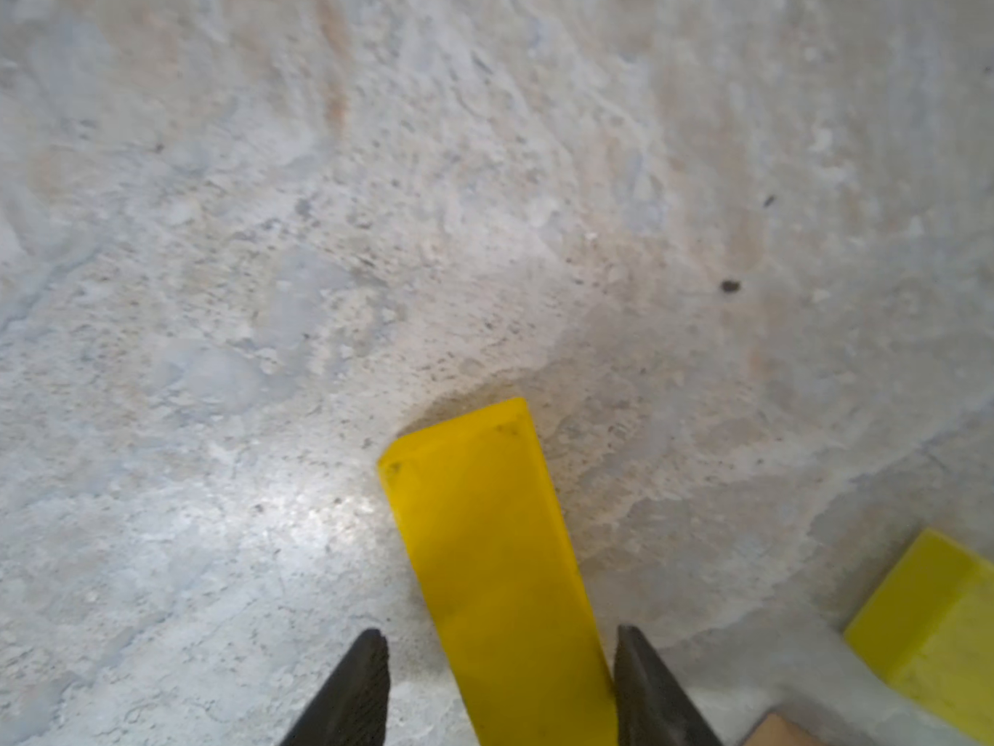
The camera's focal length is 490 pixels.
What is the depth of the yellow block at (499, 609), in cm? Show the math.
Physical size ≈ 2.9 cm
Edge pixels: (437, 629), (582, 583)
Apparent size = √((582 - 437)² + (629 - 583)²) = 152 px
Distance from the camera = focal length × physical size / apparent size = 490 × 2.9 / 152 = 9.3 cm
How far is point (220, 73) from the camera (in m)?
0.09
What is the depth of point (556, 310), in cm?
9.9
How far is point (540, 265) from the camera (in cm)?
9.8
